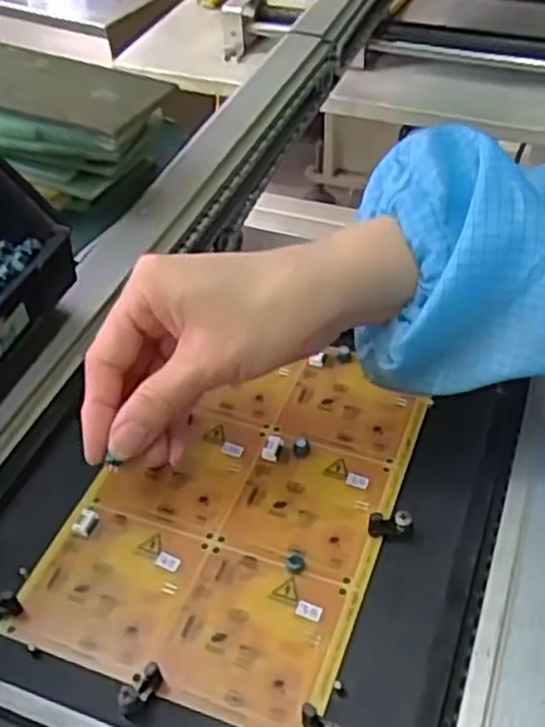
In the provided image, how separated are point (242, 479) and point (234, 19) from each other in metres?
0.744

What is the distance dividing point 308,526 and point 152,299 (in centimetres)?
12.9

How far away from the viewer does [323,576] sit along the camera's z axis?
0.344m

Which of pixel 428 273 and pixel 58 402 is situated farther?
pixel 58 402

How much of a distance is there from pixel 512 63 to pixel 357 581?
2.338 feet

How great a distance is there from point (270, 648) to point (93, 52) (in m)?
1.037

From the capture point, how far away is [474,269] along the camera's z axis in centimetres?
30.9

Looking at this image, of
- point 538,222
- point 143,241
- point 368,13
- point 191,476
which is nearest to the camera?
point 538,222

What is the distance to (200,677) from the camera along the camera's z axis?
0.314m

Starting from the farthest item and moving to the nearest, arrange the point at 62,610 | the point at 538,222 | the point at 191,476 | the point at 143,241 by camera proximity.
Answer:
1. the point at 143,241
2. the point at 191,476
3. the point at 62,610
4. the point at 538,222

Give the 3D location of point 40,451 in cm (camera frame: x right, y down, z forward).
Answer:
(-12.0, 4.6, 40.3)

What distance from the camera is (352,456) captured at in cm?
39.1

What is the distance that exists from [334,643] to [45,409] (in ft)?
0.653

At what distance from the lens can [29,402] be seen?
42.1 centimetres

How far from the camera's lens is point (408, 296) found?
32.9cm

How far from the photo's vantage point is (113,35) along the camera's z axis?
44.53 inches

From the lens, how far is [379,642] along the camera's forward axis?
0.323 meters

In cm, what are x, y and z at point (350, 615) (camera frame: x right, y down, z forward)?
(3.4, 10.9, 33.1)

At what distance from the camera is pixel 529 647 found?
1.025ft

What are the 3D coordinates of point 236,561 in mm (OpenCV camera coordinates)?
(-16, 91, 351)

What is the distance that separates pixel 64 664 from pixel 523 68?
79.2 centimetres

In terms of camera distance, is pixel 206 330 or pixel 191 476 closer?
pixel 206 330
